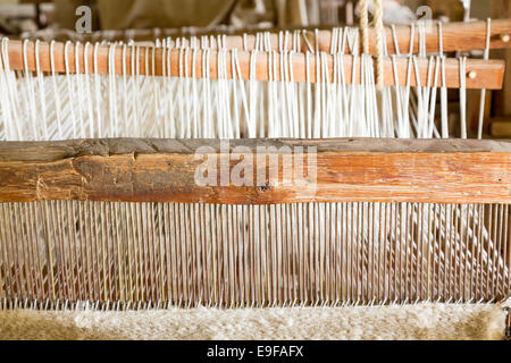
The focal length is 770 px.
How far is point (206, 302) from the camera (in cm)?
89.2
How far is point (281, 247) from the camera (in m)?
0.882
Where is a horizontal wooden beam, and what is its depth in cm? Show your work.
Location: (264, 61)
Endpoints: (8, 55), (502, 75)
Size in pixels = √((502 - 8)² + (75 - 55)²) = 494 px
Actual size ≈ 60.0 cm
Depth = focal length × actual size / size in pixels = 770 × 60.0 / 494 = 93.5 cm
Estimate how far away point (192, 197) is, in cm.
84.7
